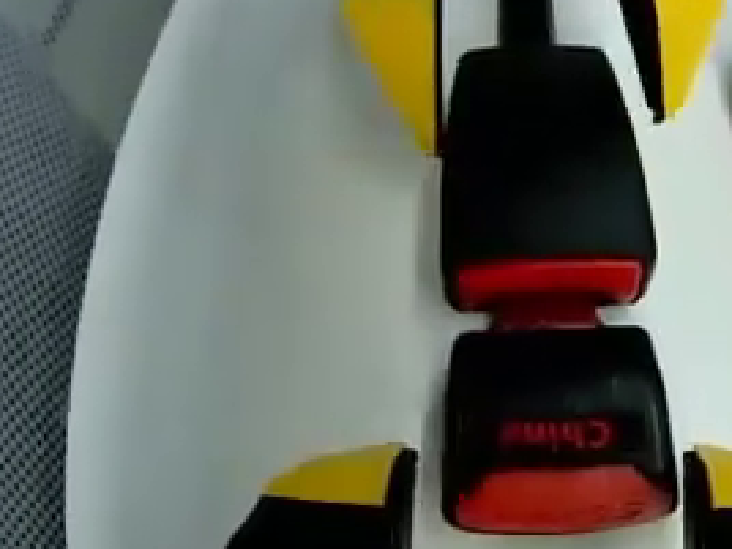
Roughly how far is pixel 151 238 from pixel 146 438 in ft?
0.21

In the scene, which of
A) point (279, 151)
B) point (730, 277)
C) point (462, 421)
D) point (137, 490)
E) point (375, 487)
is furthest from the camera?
point (279, 151)

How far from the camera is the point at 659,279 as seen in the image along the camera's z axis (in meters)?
0.15

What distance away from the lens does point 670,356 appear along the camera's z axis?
0.14 m

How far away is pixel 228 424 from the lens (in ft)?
0.53

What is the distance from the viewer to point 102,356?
17.9 cm

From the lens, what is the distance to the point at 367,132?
0.605 feet

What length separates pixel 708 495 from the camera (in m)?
0.08

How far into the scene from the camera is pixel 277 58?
0.673ft

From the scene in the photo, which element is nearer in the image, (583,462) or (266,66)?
(583,462)

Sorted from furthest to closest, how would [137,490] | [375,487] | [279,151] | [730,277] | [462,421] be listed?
1. [279,151]
2. [137,490]
3. [730,277]
4. [462,421]
5. [375,487]

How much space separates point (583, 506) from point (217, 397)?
10.4 centimetres

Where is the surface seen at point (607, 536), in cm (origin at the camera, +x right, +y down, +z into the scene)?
(5.6, 6.9, 12.8)

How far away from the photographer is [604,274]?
12.5cm

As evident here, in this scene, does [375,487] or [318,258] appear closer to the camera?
[375,487]

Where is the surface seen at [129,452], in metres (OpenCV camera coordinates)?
(-0.076, 0.056, 0.166)

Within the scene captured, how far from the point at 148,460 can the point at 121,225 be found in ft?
0.26

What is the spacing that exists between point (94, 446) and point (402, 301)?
0.370ft

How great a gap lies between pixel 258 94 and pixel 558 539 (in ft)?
0.56

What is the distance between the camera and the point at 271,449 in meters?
0.16

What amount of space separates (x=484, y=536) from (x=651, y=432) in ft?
0.17

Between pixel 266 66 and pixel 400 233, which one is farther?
pixel 266 66

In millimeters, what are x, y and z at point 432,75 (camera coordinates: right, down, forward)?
(15, -47, 131)
